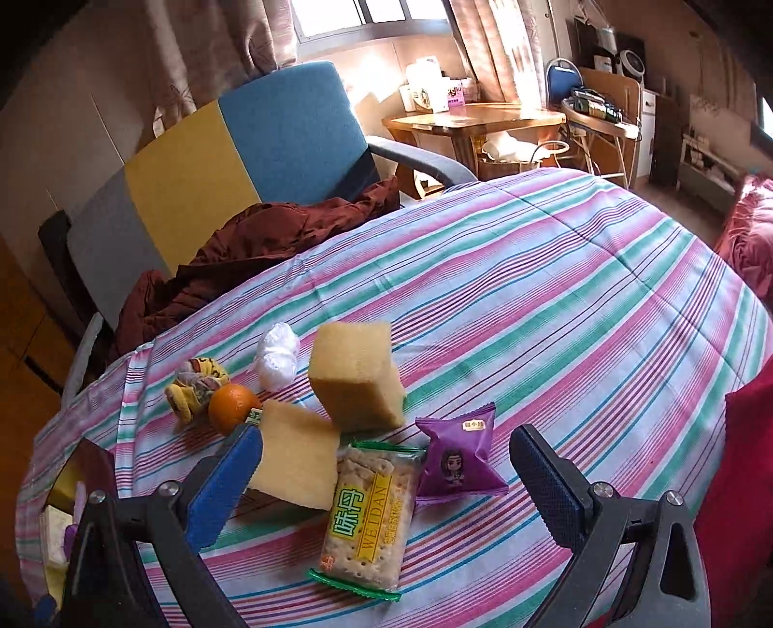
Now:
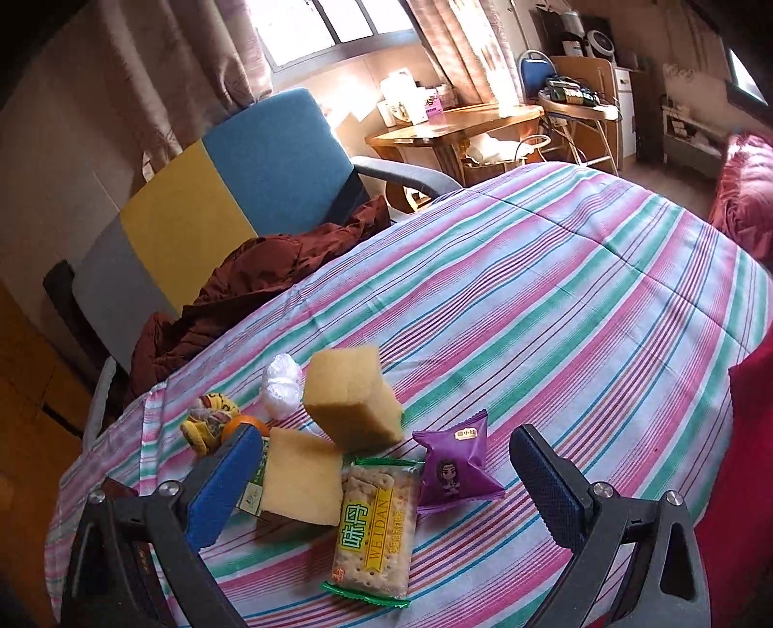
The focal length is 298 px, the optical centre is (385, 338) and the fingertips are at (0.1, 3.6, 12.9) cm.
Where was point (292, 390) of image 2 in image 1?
[290, 361]
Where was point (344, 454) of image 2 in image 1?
[341, 434]
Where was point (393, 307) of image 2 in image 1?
[401, 288]
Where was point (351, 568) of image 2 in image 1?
[342, 556]
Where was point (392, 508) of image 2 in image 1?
[389, 496]
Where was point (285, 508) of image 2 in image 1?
[275, 488]
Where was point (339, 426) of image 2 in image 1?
[342, 404]
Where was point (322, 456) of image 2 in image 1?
[318, 435]
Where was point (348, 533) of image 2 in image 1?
[340, 519]
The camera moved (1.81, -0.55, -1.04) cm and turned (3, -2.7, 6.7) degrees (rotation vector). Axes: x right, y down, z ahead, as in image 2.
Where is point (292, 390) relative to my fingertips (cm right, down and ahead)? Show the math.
Same point in image 1: (290, 361)
Lens distortion: small
Without the rotation = (290, 361) rotated by (-3, 2.7, -6.7) degrees = (309, 386)
Parallax in x = 309 − 292 = 17 px
Pixels from centre = 309 − 385 = -76 px
Depth = (focal length × move right − pixels from centre × move ahead) ÷ parallax = (298 × 1.81 − (-76) × (-1.04)) ÷ 17 = (539.38 − 79.04) ÷ 17 = 460.34 ÷ 17 = 27.1 cm
Right of the camera ≈ -8.8 cm
Down from the camera ≈ 4.9 cm
Offset = (right, down, depth) − fingertips = (-8.8, 4.9, 27.1) − (0.1, 3.6, 12.9) = (-8.9, 1.3, 14.2) cm
If I closed now, would that point be between the fingertips? no
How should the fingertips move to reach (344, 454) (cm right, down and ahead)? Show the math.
Same point in image 1: (341, 434)
Lens distortion: too large to triangulate
Depth by eye ≈ 20.8 cm
Right of the camera ≈ -3.0 cm
Down from the camera ≈ 8.6 cm
Offset = (right, down, depth) − fingertips = (-3.0, 8.6, 20.8) − (0.1, 3.6, 12.9) = (-3.1, 5.0, 7.9) cm
If I closed now, would that point be between the fingertips? no
